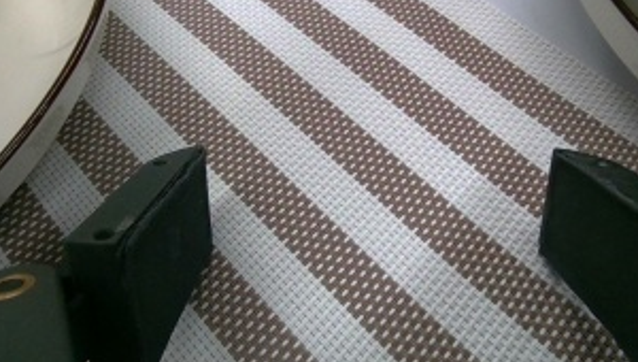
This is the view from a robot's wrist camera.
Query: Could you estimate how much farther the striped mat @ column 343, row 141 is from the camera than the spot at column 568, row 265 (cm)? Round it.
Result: roughly 3 centimetres
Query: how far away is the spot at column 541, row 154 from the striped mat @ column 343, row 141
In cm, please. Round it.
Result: roughly 5 centimetres
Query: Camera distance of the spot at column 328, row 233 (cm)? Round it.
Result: roughly 10 centimetres
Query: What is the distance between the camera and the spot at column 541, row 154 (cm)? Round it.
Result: roughly 11 centimetres
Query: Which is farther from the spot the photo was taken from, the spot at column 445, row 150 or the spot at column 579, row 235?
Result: the spot at column 445, row 150
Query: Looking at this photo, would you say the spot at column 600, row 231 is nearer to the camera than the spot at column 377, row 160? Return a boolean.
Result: true
